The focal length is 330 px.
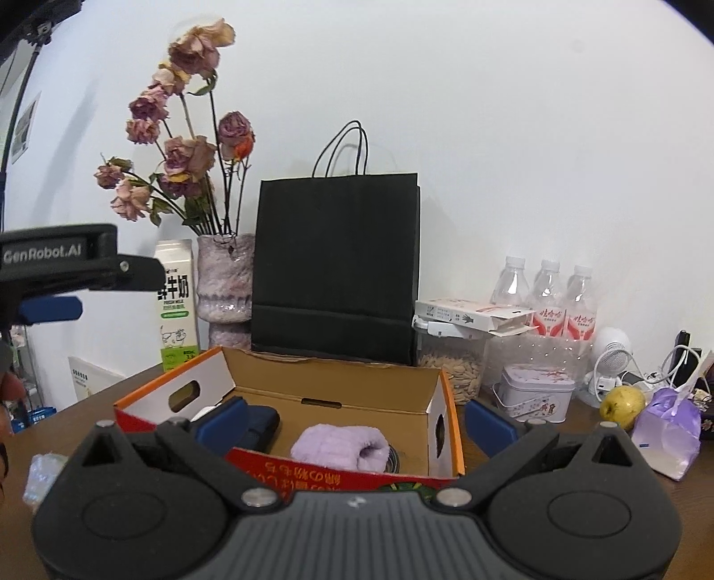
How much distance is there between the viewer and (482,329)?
40.5 cm

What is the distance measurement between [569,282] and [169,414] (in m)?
0.632

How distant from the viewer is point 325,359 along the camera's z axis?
501mm

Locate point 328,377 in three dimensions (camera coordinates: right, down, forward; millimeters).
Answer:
(-43, 78, 460)

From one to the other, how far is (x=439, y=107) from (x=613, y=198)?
356mm

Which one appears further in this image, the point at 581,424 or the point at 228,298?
the point at 228,298

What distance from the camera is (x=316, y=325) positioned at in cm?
49.8

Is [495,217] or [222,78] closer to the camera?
[495,217]

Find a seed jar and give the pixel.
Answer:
[451,374]

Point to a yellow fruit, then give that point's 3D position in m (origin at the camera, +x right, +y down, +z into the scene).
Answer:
(622,401), at (0.366, 0.111, 0.342)

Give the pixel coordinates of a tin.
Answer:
(533, 393)

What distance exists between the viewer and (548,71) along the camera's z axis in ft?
1.337

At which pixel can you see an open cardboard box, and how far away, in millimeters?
[330, 379], 460 millimeters

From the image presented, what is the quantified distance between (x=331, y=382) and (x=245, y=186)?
43.1 centimetres

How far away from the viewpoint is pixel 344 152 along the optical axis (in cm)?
54.5

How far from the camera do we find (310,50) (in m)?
0.508

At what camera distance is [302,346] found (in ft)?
1.674

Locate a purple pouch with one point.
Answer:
(667, 428)

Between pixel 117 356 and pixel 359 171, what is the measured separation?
0.873 meters

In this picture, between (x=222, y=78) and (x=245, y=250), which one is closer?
(x=245, y=250)

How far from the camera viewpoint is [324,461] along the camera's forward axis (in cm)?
23.5

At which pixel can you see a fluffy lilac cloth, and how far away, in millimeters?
[338, 446], 247 millimeters

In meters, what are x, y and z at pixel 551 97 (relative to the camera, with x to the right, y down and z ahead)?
(0.350, -0.406, 0.422)
